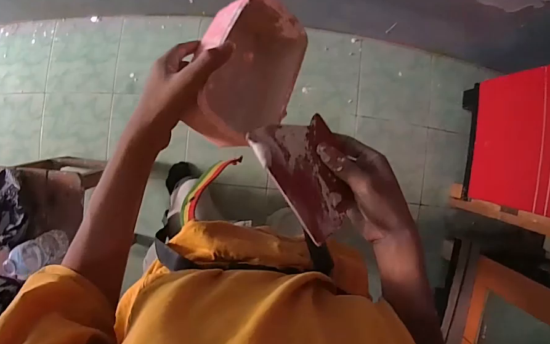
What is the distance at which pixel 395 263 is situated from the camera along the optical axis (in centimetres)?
39.0

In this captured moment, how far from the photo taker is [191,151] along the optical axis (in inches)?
50.97

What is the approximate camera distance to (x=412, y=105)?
52.53 inches

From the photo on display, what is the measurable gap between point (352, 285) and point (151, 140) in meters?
0.30

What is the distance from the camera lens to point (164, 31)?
1263 mm

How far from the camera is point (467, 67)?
1.35 metres

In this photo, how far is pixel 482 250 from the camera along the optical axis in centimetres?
123.6

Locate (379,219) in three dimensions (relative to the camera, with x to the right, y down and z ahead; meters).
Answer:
(0.110, 0.049, 0.388)

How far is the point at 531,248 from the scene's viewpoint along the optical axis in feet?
4.15

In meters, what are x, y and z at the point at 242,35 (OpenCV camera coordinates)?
(-0.043, -0.189, 0.500)

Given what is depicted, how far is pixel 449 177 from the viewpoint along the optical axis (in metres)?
1.36

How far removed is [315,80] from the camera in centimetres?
133.1

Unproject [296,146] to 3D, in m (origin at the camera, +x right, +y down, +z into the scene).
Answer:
(0.023, -0.027, 0.396)
